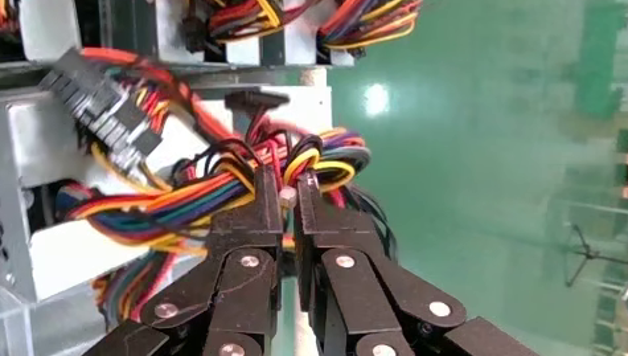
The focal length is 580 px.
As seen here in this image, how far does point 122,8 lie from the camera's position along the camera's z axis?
13.89 inches

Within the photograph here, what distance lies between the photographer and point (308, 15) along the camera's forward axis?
434mm

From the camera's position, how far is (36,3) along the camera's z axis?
0.881 ft

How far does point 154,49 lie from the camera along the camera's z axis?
0.338 metres

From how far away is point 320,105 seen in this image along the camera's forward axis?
0.466m

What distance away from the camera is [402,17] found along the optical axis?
443 mm

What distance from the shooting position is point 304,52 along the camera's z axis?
0.439 meters

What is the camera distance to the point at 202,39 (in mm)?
356

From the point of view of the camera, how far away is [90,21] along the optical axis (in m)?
0.379

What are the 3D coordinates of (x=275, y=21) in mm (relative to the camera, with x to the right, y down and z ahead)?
(-22, -85, 313)
